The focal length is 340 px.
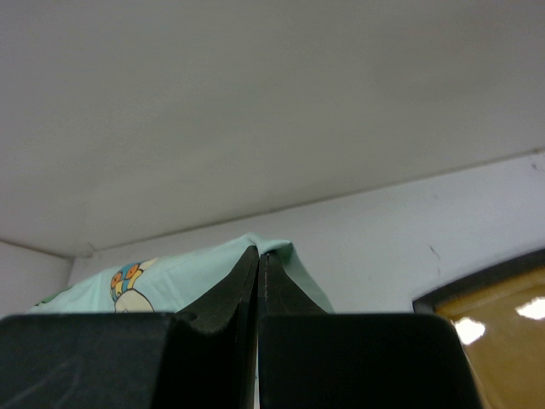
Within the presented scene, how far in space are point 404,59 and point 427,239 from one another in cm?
26.2

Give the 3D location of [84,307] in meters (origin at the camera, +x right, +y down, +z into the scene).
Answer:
(-0.142, 0.075, 0.250)

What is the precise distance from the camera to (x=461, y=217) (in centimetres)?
47.6

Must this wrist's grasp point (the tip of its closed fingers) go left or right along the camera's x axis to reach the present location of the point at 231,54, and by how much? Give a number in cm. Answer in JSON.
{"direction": "left", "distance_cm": 3.7}

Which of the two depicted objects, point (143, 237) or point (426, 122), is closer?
point (426, 122)

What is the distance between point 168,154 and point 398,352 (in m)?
0.476

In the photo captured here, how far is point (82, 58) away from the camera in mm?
328

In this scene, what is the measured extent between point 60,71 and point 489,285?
0.543 meters

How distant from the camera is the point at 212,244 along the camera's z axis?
0.666 meters

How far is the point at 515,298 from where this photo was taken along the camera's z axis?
0.401m

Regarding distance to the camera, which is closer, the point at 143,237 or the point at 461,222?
the point at 461,222

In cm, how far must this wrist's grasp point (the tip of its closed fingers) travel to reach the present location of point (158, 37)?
25.8

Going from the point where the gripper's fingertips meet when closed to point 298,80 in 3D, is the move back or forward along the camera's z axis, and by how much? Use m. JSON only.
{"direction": "forward", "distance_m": 0.208}

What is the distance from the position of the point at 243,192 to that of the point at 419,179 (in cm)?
28.3

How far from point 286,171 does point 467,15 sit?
0.951 ft

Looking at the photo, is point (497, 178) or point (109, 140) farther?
point (497, 178)

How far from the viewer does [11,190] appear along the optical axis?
21.89 inches

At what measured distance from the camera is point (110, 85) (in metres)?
0.359

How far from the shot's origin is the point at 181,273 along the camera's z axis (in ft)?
0.667

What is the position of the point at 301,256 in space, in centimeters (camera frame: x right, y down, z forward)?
(4.6, 8.2, 56.5)

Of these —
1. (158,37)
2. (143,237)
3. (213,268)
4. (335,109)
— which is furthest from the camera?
(143,237)

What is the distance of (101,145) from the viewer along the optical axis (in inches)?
17.72

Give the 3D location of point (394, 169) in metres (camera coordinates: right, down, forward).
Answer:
(0.181, -0.057, 0.506)

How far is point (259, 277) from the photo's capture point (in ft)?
0.337

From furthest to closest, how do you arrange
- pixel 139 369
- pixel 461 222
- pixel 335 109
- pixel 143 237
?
pixel 143 237, pixel 461 222, pixel 335 109, pixel 139 369

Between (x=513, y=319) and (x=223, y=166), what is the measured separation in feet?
1.377

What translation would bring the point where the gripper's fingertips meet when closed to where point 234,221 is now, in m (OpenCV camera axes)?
(-0.072, 0.009, 0.513)
